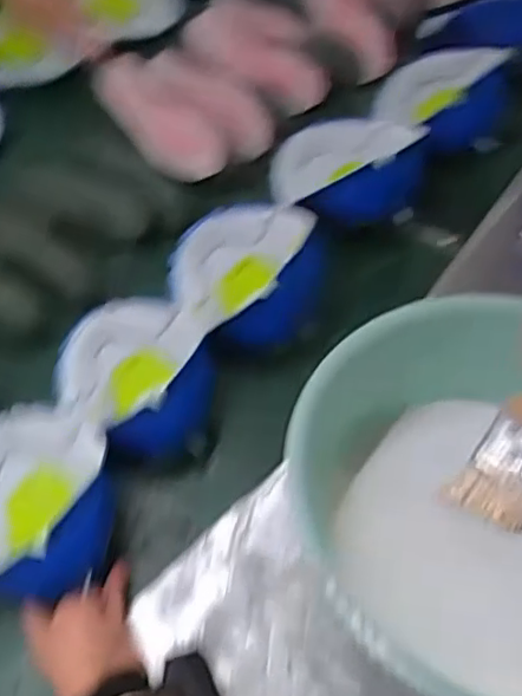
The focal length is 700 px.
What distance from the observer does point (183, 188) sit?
817mm

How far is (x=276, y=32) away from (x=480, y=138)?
0.985 ft

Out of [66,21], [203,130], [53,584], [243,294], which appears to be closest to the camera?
[53,584]

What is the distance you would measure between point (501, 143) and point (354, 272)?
0.757ft

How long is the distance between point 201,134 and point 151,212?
0.411 feet

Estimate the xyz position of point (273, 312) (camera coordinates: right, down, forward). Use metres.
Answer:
(0.010, -0.035, 0.672)

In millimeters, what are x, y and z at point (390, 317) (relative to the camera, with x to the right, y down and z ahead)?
(100, -25, 574)

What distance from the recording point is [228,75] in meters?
0.82

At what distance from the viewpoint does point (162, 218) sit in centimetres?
77.9

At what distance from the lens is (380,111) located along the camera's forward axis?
0.97 m

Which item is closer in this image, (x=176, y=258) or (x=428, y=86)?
(x=176, y=258)

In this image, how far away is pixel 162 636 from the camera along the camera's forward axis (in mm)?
558

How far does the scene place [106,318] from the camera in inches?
27.36

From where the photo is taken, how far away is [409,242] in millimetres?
821

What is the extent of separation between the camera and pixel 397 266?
81.6 centimetres

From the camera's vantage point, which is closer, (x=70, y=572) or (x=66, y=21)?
(x=70, y=572)

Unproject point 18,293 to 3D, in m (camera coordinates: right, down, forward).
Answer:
(-0.240, -0.054, 0.671)

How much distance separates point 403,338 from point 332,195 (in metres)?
0.23

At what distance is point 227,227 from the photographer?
769 millimetres

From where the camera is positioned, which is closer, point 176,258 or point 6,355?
point 6,355

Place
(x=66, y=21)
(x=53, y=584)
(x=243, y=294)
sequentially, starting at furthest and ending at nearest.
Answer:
1. (x=66, y=21)
2. (x=243, y=294)
3. (x=53, y=584)

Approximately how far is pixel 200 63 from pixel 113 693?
73.1cm

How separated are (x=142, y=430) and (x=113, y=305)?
0.16m
